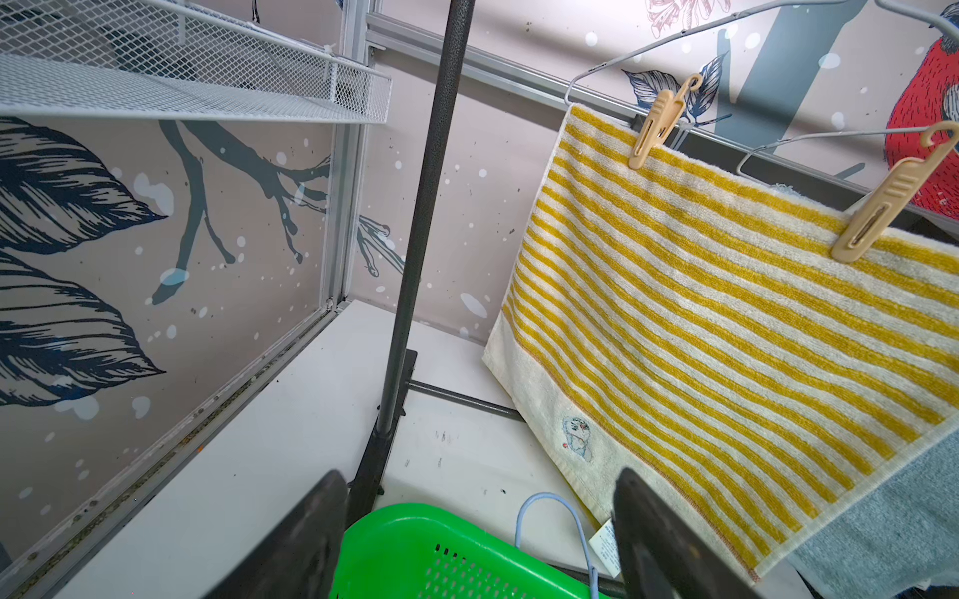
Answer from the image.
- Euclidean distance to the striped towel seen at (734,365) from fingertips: 261 mm
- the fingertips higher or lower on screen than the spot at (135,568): higher
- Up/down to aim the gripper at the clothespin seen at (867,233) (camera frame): up
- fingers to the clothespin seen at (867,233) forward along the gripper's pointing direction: 131 mm
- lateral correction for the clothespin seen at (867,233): right: 233 mm
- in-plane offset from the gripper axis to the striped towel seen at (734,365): right: 200 mm / down: 77 mm
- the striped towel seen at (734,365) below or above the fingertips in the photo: above
